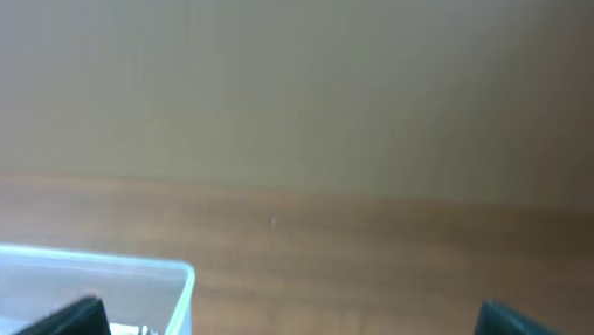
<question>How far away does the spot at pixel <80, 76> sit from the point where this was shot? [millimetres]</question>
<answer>647 millimetres</answer>
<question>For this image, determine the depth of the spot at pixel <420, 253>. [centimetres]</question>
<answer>57.1 centimetres</answer>
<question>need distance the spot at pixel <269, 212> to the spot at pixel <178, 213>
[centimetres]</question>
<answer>15.3 centimetres</answer>
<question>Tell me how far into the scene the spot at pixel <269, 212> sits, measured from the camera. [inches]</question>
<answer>25.6 inches</answer>
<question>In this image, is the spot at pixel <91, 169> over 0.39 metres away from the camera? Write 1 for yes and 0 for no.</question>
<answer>1</answer>
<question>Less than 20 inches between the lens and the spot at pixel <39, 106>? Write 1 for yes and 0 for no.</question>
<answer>0</answer>
